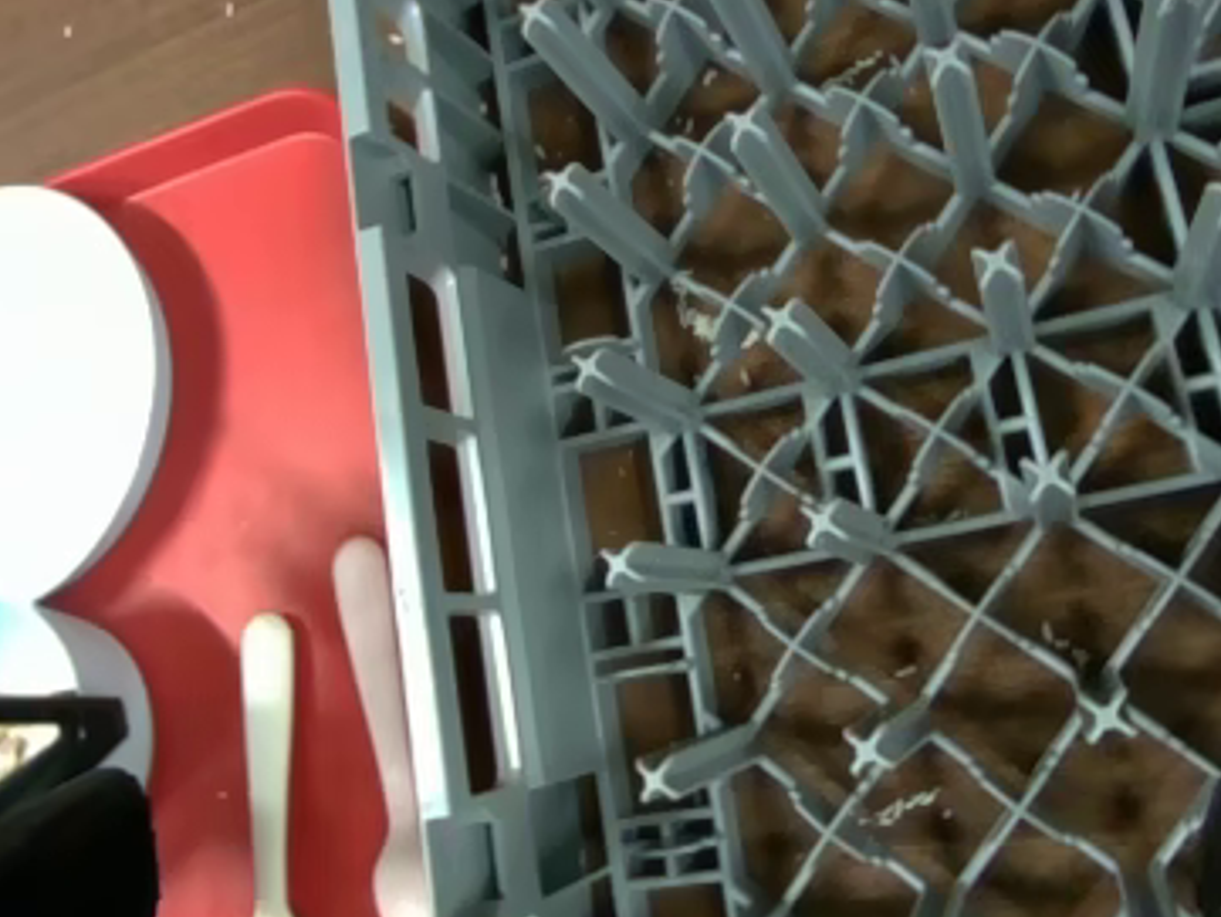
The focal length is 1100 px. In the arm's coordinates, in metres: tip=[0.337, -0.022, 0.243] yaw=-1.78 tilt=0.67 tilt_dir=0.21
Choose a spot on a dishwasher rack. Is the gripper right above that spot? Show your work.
Dishwasher rack: at (1029, 323)
Spot straight below the gripper: (934, 682)
Error right in the image ≈ 0.033 m
Error up in the image ≈ 0.101 m
Image right, in the arm's axes = (cos(yaw), sin(yaw)) = (cos(-1.78), sin(-1.78)) = (-0.208, -0.978)
Image up, in the arm's axes = (-sin(yaw), cos(yaw)) = (0.978, -0.208)
Move = error right × image right + error up × image up = 0.033 × (-0.208, -0.978) + 0.101 × (0.978, -0.208) = (0.092, -0.053) m
Goal = tip + move = (0.337, -0.022) + (0.092, -0.053) = (0.429, -0.075) m
Length of the move = √(0.092² + (-0.053)²) = 0.106 m
Lined up (within 0.02 m)? 0.106 ≥ 0.02, so no
